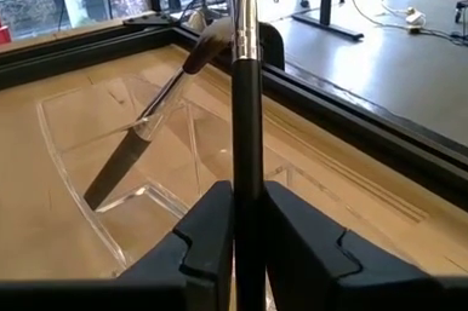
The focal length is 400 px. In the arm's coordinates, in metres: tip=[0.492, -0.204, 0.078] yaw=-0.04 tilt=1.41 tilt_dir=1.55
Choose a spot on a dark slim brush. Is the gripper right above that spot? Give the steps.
Dark slim brush: at (243, 45)
Spot straight below the gripper: (252, 196)
Gap right in the image ≈ 0.002 m
Gap up in the image ≈ 0.012 m
Image right, in the arm's axes = (cos(yaw), sin(yaw)) = (cos(-0.04), sin(-0.04)) = (0.999, -0.040)
Image up, in the arm's axes = (-sin(yaw), cos(yaw)) = (0.040, 0.999)
Move = gap right * image right + gap up * image up = 0.002 * (0.999, -0.040) + 0.012 * (0.040, 0.999) = (0.002, 0.012) m
Target = tip + move = (0.492, -0.204) + (0.002, 0.012) = (0.494, -0.192) m
Distance to move = sqrt(0.002^2 + 0.012^2) = 0.012 m
Lined up (within 0.02 m)? 0.012 < 0.02, so yes
